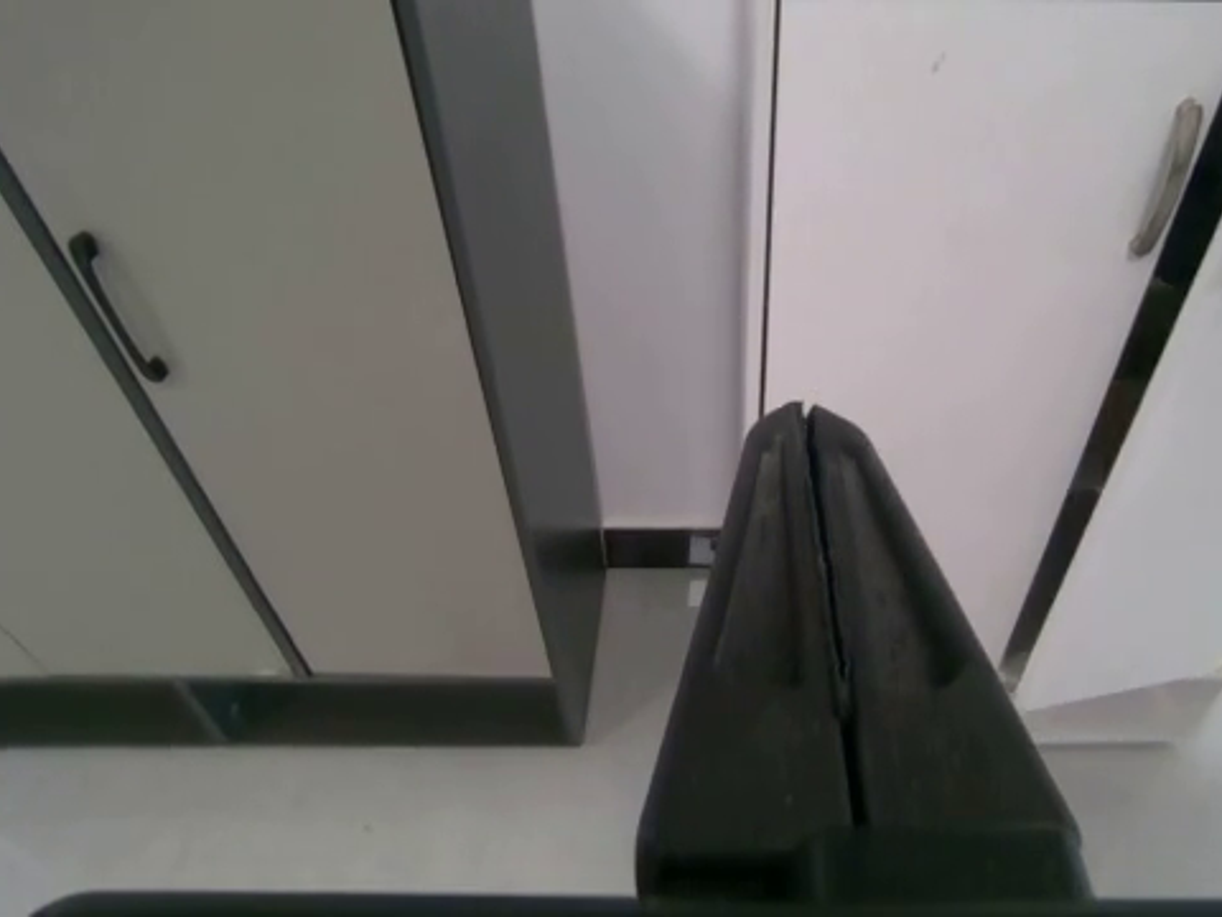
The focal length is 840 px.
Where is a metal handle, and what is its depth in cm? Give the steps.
Position in the image: (1190, 113)
Edges: (1143, 256), (1196, 102)
Size in pixels = sqrt((1196 - 1143)^2 + (256 - 102)^2) = 163 px
True size: about 9.2 cm
Distance from the camera = focal length * true size / size in pixels = 840 * 9.2 / 163 = 47.4 cm
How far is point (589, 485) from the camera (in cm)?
100.4
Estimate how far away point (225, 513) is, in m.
0.683
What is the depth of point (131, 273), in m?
0.533
